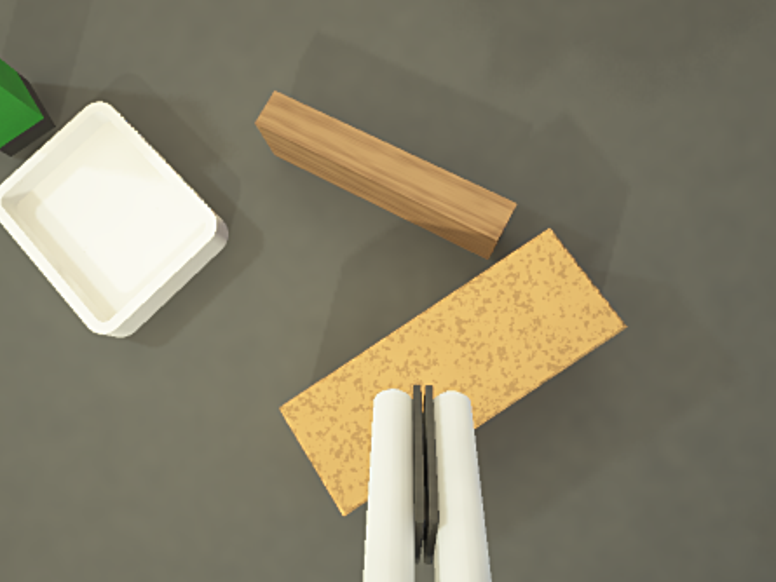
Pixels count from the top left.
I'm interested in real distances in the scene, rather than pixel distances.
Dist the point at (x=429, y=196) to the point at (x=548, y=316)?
0.054 m
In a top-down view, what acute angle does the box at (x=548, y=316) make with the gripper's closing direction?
35 degrees
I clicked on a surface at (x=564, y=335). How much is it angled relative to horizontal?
0 degrees
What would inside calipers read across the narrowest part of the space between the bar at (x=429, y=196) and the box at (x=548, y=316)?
0.007 m
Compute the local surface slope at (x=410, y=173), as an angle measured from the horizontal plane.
0 degrees
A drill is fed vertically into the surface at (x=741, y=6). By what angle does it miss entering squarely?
0 degrees
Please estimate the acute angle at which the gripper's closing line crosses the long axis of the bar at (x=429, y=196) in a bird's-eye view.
27 degrees
